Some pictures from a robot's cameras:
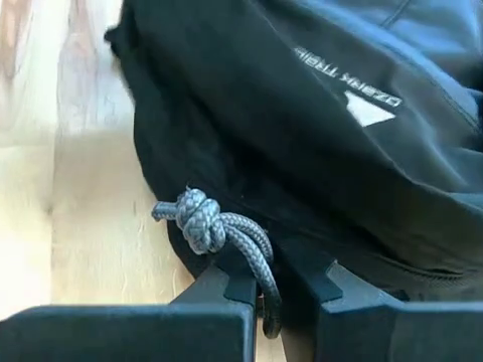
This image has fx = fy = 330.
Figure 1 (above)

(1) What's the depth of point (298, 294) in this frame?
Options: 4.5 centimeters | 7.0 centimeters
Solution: 7.0 centimeters
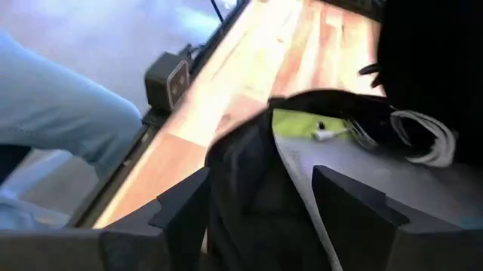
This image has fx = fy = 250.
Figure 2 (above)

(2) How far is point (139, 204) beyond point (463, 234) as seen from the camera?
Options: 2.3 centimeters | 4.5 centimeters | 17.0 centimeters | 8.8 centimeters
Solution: 17.0 centimeters
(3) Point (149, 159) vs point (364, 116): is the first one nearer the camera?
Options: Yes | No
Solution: Yes
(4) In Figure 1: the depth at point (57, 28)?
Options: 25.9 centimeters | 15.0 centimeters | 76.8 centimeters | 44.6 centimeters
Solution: 25.9 centimeters
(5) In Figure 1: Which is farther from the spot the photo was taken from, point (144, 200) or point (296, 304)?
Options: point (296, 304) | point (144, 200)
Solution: point (144, 200)
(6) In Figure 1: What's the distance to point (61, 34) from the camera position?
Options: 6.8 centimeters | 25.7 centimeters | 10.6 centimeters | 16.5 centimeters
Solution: 25.7 centimeters
